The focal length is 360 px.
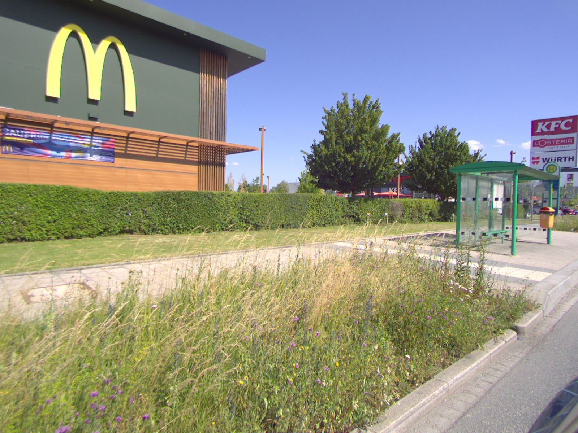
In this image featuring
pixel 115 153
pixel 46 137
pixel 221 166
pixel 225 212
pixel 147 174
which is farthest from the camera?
pixel 221 166

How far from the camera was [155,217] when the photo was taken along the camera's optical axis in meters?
11.1

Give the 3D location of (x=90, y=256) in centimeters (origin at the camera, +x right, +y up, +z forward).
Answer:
(-404, -78, 724)

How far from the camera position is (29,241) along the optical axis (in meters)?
9.01

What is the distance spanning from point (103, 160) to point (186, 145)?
13.1ft

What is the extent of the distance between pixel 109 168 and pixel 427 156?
1933 cm

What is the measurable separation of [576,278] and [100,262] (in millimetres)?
9575

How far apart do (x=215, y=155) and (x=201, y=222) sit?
25.6 feet

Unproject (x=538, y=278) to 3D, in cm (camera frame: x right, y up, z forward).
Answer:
(484, -115, 702)

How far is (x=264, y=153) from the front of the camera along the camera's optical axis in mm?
22736

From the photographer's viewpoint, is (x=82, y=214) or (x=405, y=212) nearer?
(x=82, y=214)

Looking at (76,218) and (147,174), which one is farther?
(147,174)

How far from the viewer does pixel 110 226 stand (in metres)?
10.2

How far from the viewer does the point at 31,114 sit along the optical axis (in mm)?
12903

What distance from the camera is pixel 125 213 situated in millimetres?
10771

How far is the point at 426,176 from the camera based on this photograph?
81.4 feet

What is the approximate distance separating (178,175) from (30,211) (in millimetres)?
9196

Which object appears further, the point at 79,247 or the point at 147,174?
the point at 147,174

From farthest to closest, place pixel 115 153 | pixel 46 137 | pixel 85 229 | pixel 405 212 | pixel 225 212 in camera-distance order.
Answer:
pixel 405 212 > pixel 115 153 > pixel 46 137 > pixel 225 212 > pixel 85 229

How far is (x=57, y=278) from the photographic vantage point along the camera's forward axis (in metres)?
5.58

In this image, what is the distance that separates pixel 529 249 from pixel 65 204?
13.4 metres

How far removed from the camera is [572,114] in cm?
7527

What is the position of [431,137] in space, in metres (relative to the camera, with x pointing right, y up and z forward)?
(10.11, 5.43, 25.57)
